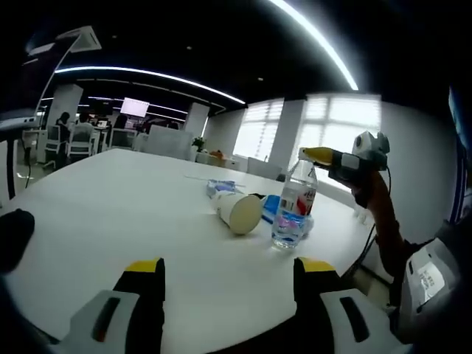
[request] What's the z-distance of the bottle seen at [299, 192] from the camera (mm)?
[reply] 230 millimetres.
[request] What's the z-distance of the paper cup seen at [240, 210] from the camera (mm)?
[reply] 261 millimetres.
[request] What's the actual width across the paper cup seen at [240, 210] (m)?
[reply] The paper cup seen at [240, 210]: about 0.08 metres.
